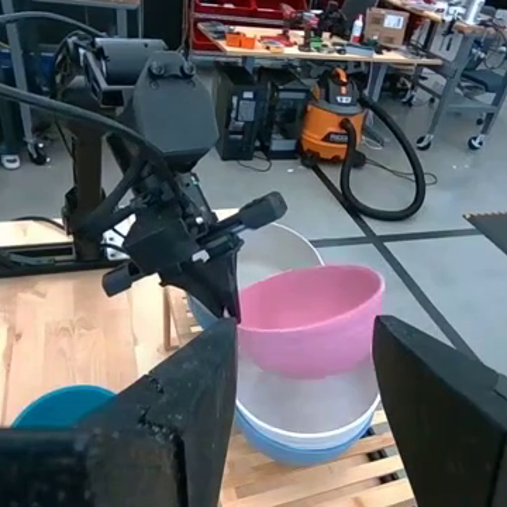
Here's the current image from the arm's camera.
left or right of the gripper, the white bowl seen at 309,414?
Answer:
right
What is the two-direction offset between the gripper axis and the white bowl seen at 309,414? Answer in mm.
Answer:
37 right; 242 down
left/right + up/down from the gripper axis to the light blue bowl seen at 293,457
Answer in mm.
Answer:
18 right; 242 down
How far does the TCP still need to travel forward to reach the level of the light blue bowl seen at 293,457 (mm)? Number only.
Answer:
208
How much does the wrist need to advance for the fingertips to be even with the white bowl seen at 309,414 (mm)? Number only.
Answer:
262
